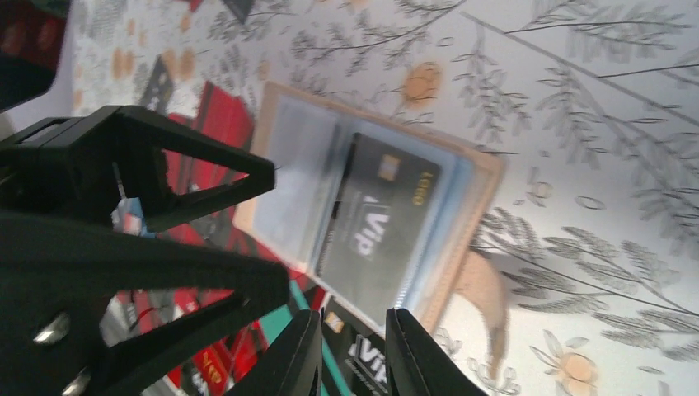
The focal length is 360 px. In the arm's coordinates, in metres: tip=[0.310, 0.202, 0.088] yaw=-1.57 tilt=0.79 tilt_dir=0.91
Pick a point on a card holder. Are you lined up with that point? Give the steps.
Card holder: at (353, 158)
Where the gripper would land if lowered straight down: (473, 278)
Offset right in the image ≈ -0.058 m
Offset up in the image ≈ 0.057 m
Image right, in the arm's axes = (cos(yaw), sin(yaw)) = (cos(-1.57), sin(-1.57)) = (0.001, -1.000)
Image up, in the arm's axes = (-sin(yaw), cos(yaw)) = (1.000, 0.001)
Move = offset right * image right + offset up * image up = -0.058 * (0.001, -1.000) + 0.057 * (1.000, 0.001) = (0.057, 0.058) m
Goal = tip + move = (0.310, 0.202) + (0.057, 0.058) = (0.367, 0.260) m
Distance to move = sqrt(0.057^2 + 0.058^2) = 0.081 m
Lined up (within 0.02 m)? 0.081 >= 0.02, so no
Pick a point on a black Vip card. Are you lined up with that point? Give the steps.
Black Vip card: at (389, 177)
Where the gripper would land if lowered straight down: (473, 278)
Offset right in the image ≈ -0.036 m
Offset up in the image ≈ 0.046 m
Image right, in the arm's axes = (cos(yaw), sin(yaw)) = (cos(-1.57), sin(-1.57)) = (0.001, -1.000)
Image up, in the arm's axes = (-sin(yaw), cos(yaw)) = (1.000, 0.001)
Move = offset right * image right + offset up * image up = -0.036 * (0.001, -1.000) + 0.046 * (1.000, 0.001) = (0.046, 0.036) m
Goal = tip + move = (0.310, 0.202) + (0.046, 0.036) = (0.356, 0.238) m
Distance to move = sqrt(0.046^2 + 0.036^2) = 0.058 m
Lined up (within 0.02 m)? 0.058 >= 0.02, so no
